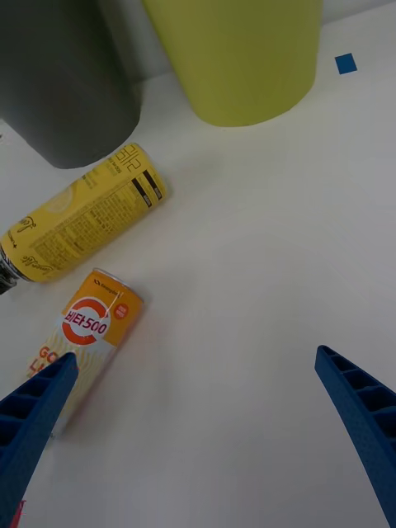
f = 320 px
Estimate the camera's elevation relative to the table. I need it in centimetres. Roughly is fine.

The camera is at 24 cm.

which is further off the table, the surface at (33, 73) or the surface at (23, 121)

It's the surface at (33, 73).

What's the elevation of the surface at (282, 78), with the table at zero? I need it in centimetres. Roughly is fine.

It's 4 cm up.

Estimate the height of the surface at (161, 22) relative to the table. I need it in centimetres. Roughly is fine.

It's 12 cm up.

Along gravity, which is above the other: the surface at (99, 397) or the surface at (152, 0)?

The surface at (152, 0) is higher.

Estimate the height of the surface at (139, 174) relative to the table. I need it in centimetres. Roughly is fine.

Its height is 5 cm.

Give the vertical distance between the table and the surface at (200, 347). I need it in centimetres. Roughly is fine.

Its height is 0 cm.

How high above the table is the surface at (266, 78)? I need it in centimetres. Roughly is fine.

It's 5 cm up.

